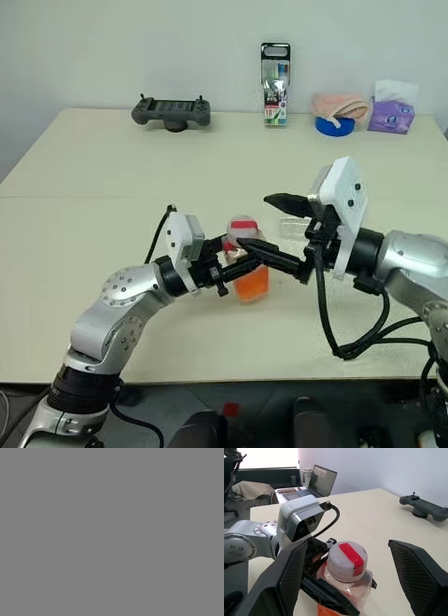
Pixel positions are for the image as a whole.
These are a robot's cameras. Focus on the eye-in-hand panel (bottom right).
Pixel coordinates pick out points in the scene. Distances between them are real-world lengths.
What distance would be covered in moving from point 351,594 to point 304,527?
3.41 inches

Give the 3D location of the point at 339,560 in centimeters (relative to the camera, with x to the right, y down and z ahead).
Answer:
(0.5, 2.5, 12.0)

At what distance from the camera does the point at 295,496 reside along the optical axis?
1.118 meters

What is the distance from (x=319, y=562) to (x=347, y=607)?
0.075 meters

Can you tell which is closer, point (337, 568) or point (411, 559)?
point (411, 559)

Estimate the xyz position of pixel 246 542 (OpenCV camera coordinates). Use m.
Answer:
(-0.141, 0.017, 0.220)

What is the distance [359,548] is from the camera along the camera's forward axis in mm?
130

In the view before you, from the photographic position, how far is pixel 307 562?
0.169 m

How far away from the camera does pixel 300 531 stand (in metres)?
0.158

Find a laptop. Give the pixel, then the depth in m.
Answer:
(318,482), 1.142 m

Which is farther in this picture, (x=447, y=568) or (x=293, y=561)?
(x=447, y=568)

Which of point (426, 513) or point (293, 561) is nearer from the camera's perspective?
point (293, 561)

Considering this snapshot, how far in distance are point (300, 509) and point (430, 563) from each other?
12.1cm

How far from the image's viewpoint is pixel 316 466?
1.168 meters

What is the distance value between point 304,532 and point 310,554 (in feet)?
0.096

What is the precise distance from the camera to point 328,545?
195 mm

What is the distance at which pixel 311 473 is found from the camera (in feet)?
4.022

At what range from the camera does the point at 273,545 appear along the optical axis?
0.213m
